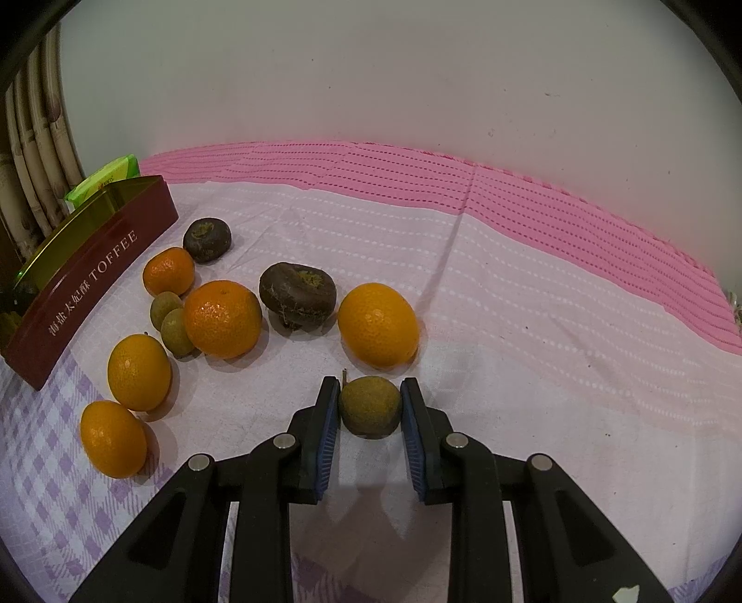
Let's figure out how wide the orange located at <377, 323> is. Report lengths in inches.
1.3 inches or so.

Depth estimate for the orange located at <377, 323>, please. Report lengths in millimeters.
About 120 millimeters from the camera.

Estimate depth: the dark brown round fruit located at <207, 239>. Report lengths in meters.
Maybe 0.177 meters.

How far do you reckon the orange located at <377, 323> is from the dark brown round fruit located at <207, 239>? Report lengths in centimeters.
They're about 14.5 centimeters apart.

